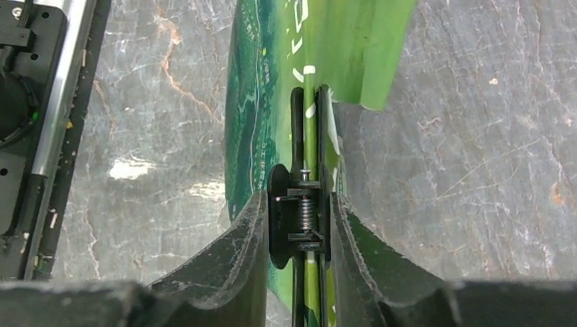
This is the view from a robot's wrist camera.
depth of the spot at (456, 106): 16.1 in
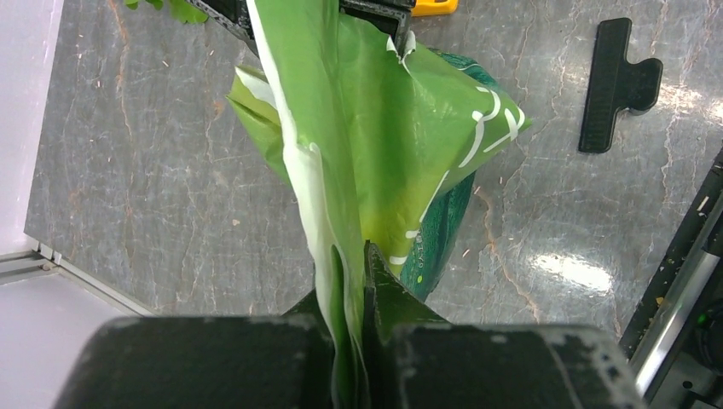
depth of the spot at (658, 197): 11.1 in
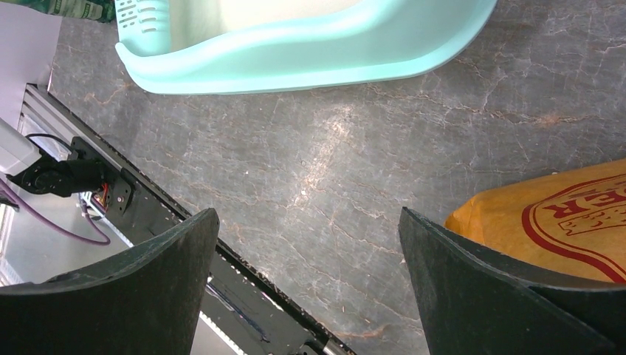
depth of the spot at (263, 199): 18.8 in
